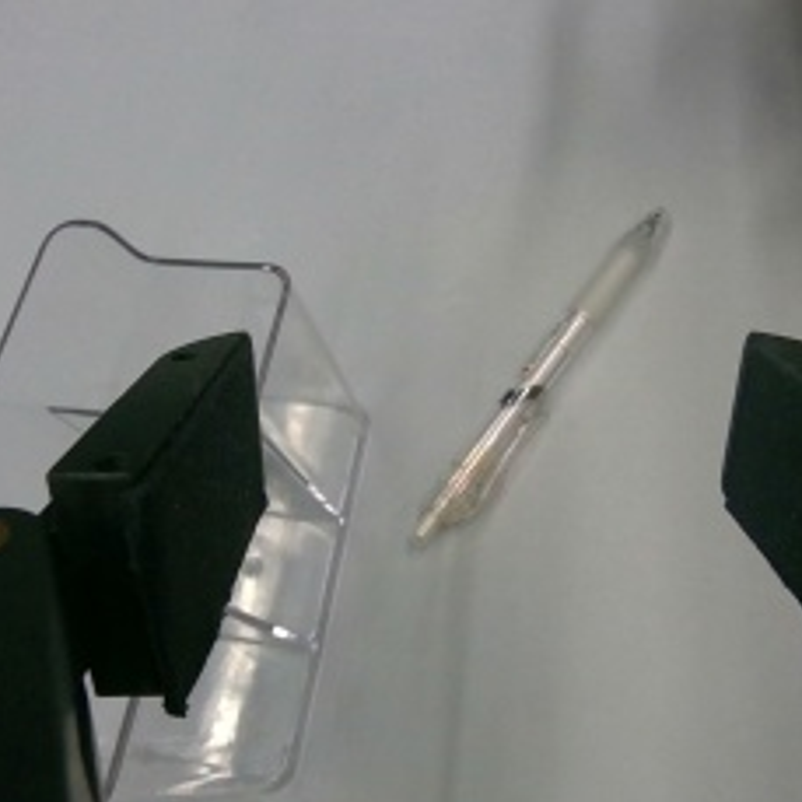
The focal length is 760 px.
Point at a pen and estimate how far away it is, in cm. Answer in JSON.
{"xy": [471, 485], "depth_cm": 25.6}
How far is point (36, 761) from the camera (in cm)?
5.0
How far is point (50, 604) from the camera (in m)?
0.064
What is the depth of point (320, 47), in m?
0.348
